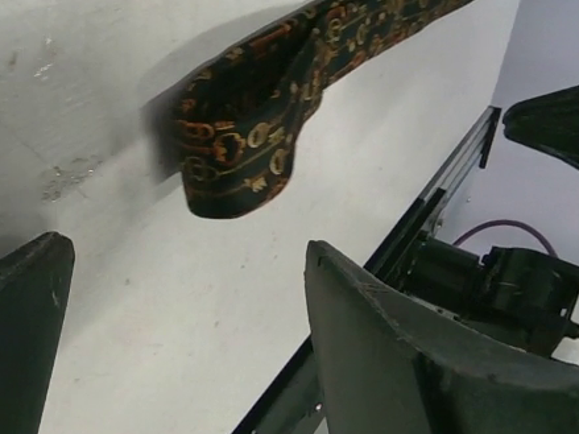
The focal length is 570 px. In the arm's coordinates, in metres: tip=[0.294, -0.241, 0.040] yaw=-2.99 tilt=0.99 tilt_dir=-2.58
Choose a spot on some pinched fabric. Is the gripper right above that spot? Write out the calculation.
Pinched fabric: at (248, 98)
Going straight down, the gripper lands at: (94, 206)
Offset right in the image ≈ 0.048 m
Offset up in the image ≈ 0.023 m
Image right, in the arm's axes = (cos(yaw), sin(yaw)) = (cos(-2.99), sin(-2.99)) = (-0.989, -0.151)
Image up, in the arm's axes = (-sin(yaw), cos(yaw)) = (0.151, -0.989)
Move = offset right × image right + offset up × image up = 0.048 × (-0.989, -0.151) + 0.023 × (0.151, -0.989) = (-0.044, -0.030) m
New position = tip + move = (0.294, -0.241) + (-0.044, -0.030) = (0.250, -0.271) m
Length of the move = √((-0.044)² + (-0.030)²) = 0.053 m
Lined up (within 0.02 m)? 0.053 ≥ 0.02, so no
